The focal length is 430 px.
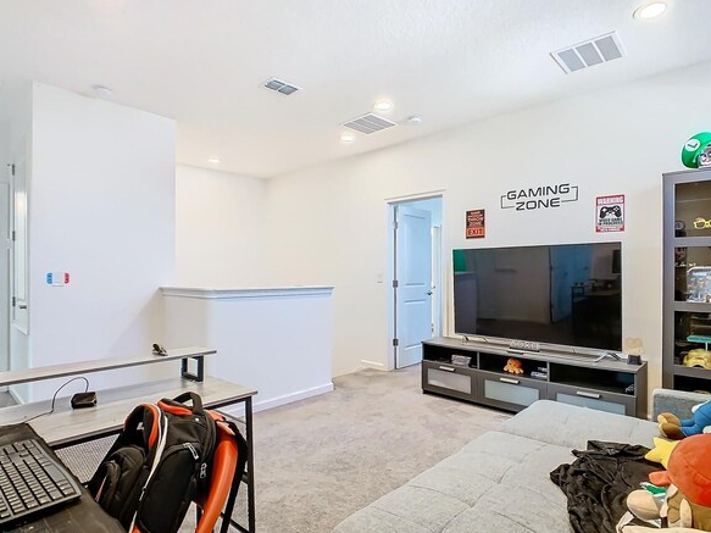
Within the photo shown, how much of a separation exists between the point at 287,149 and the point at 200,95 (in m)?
1.66

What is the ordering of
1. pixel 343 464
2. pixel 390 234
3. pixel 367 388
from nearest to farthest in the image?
pixel 343 464 < pixel 367 388 < pixel 390 234

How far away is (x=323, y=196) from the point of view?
5.93 meters

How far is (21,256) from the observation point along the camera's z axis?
3.65 meters

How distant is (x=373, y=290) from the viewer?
5319 millimetres

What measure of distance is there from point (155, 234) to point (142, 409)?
3032 millimetres

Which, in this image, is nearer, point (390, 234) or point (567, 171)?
point (567, 171)

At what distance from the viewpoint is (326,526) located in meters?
2.02

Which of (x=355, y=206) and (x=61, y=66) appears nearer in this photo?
(x=61, y=66)

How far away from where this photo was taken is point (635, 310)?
11.2 feet

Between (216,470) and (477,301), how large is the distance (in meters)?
3.22

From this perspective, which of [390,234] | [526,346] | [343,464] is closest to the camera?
[343,464]

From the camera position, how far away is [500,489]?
1.56 meters

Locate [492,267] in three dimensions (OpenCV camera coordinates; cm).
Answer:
(127, 1, 395)

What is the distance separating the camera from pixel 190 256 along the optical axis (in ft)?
19.5

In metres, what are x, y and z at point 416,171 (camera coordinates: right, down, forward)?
(0.70, -1.09, 4.87)

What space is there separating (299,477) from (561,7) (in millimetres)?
3158

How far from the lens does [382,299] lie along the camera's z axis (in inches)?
206

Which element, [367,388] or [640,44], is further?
[367,388]

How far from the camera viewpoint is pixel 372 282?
17.5 ft

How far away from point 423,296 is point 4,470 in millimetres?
5012

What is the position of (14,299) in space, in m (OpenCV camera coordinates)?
(-3.36, 0.32, 4.18)

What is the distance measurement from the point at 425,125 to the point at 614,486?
3.69 m
